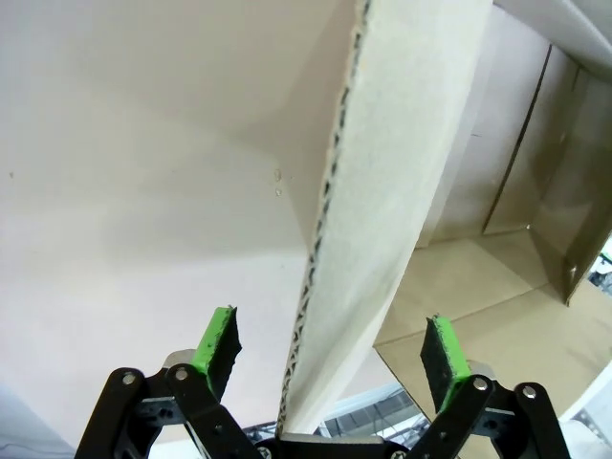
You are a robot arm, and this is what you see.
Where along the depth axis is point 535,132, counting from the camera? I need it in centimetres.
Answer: 32.4 cm
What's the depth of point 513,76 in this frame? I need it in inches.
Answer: 10.5 in
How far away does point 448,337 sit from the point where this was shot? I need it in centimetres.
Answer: 11.9 cm
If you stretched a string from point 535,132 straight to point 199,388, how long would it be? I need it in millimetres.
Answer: 408 mm
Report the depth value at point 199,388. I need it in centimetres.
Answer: 8.9 cm
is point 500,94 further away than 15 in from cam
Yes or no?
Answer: no
